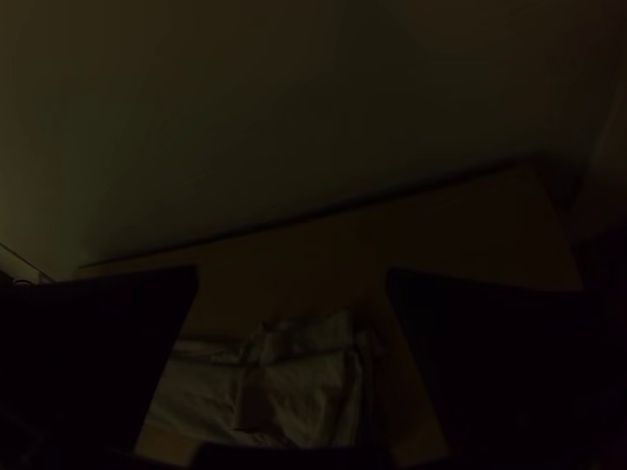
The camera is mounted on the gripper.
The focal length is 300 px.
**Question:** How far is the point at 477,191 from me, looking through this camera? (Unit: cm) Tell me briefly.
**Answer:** Measured from the camera, the point at 477,191 is 41.8 cm away.

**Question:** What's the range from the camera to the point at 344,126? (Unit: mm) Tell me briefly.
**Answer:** Along the camera's viewing axis, the point at 344,126 is 379 mm out.

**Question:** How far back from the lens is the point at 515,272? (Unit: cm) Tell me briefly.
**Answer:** The camera is separated from the point at 515,272 by 34.1 cm.

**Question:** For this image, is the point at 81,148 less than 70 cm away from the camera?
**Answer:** yes

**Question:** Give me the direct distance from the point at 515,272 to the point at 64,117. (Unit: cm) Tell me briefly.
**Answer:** The Euclidean distance from the point at 515,272 to the point at 64,117 measures 68.7 cm.

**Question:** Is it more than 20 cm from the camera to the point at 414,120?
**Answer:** yes

